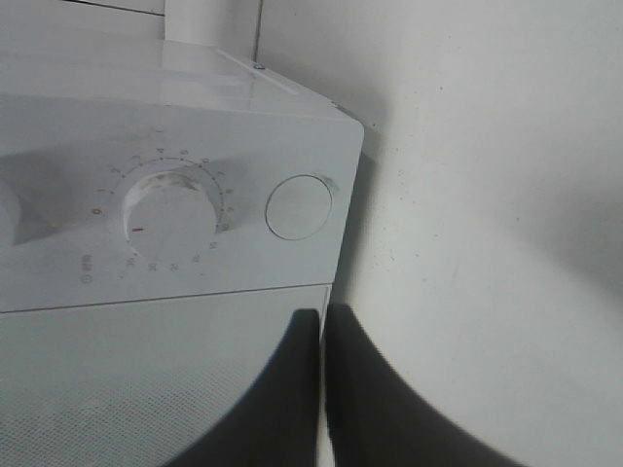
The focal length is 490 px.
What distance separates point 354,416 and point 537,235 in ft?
0.371

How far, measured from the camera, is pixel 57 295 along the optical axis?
212 mm

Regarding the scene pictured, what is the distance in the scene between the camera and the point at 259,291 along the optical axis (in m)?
0.251

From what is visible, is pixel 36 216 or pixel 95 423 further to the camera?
pixel 95 423

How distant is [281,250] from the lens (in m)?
0.245

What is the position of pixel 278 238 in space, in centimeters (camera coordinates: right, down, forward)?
(-1.6, 1.2, 24.2)

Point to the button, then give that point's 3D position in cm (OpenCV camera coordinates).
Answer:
[299, 207], at (-0.6, -0.4, 23.8)

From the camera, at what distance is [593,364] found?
0.467ft

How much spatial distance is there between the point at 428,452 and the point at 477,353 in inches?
5.19

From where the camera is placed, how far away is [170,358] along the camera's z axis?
248 mm

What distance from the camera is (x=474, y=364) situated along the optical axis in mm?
184

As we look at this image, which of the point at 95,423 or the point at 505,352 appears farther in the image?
the point at 95,423

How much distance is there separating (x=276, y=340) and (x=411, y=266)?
0.091 metres

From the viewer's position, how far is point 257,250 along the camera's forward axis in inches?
9.43

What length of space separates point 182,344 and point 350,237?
0.349 ft

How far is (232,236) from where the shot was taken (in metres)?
0.231

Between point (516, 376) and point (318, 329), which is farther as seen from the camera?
point (516, 376)

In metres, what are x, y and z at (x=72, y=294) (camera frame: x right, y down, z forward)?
(-0.104, 0.035, 0.214)
